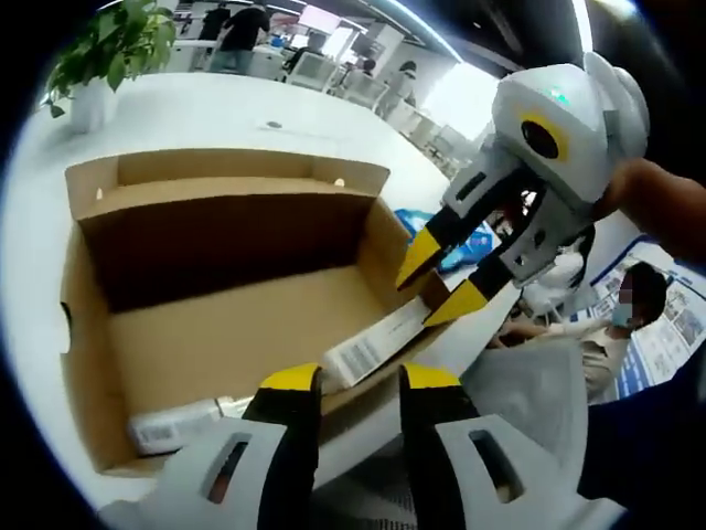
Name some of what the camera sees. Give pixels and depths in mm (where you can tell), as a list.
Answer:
- potted plant [99,66]
- shoe box [221,320]: 170 mm
- white table [199,116]: 334 mm
- blue soft pack [471,250]: 444 mm

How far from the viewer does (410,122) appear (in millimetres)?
3929

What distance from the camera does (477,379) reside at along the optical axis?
0.272 meters

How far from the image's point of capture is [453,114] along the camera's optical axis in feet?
12.567

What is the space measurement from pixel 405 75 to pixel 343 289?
3.746 metres

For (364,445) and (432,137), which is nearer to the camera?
(364,445)

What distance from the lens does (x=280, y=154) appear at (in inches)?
11.66

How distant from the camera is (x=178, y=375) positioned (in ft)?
0.399

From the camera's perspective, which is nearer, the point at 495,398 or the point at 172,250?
the point at 172,250

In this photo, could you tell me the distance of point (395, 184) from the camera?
1.734 feet

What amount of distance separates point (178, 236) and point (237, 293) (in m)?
0.079

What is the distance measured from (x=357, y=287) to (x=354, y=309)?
0.031 metres

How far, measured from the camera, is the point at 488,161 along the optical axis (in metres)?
0.127

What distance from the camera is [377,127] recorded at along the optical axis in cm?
87.3

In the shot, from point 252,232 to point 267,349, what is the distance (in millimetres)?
101

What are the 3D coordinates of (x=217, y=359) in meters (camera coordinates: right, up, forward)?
(-0.116, -0.078, 0.150)

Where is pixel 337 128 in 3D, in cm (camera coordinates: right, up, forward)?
(-7.5, 40.2, 61.2)

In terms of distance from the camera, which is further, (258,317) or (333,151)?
(333,151)
